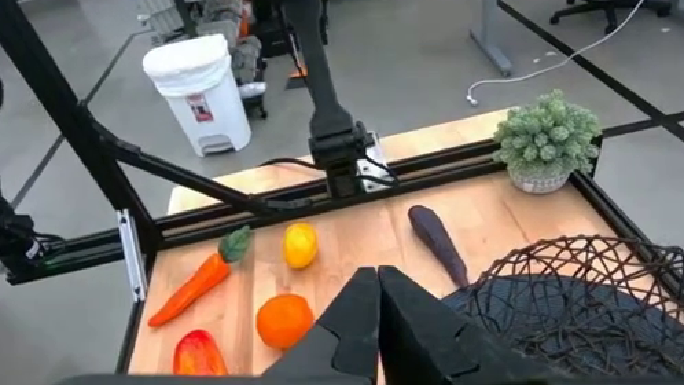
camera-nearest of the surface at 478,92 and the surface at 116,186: the surface at 116,186
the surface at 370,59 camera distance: 3.19 metres
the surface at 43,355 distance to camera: 1.69 metres
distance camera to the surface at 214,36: 2.33 metres
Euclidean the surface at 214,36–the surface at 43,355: 1.67 metres
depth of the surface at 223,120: 2.45 metres
